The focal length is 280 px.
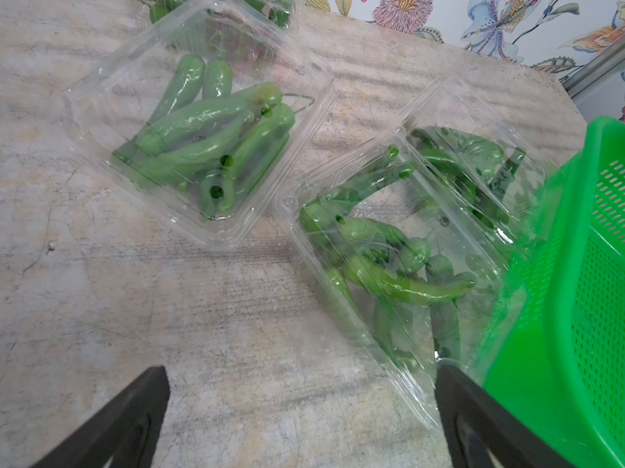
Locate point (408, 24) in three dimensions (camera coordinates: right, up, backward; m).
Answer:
(0.150, 0.309, -0.435)

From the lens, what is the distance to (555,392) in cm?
17.8

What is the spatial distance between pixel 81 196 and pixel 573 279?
351 mm

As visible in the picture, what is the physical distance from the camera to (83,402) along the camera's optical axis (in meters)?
0.158

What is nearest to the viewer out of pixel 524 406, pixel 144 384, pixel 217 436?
pixel 144 384

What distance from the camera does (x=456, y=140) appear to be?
0.292 metres

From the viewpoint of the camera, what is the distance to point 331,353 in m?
0.217

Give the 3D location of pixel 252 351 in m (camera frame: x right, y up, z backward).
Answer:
(-0.043, -0.077, -0.199)

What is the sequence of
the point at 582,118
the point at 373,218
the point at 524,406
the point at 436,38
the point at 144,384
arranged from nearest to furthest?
the point at 144,384, the point at 524,406, the point at 373,218, the point at 436,38, the point at 582,118

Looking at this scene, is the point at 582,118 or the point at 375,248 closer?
the point at 375,248

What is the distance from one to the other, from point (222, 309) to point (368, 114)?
0.270 meters

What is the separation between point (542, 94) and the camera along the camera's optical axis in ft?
1.743

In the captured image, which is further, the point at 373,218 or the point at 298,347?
the point at 373,218

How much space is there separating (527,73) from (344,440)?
68.0 cm

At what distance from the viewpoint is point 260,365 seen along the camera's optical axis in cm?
19.7

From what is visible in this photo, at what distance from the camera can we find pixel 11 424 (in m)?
0.145

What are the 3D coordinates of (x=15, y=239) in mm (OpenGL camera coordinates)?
(-192, -3, -173)

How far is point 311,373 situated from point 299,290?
0.189 ft

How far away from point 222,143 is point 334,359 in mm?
173

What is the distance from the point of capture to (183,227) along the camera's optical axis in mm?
213

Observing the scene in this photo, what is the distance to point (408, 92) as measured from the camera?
0.387 metres

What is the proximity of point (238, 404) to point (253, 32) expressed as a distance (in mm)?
267

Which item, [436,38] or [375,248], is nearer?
[375,248]
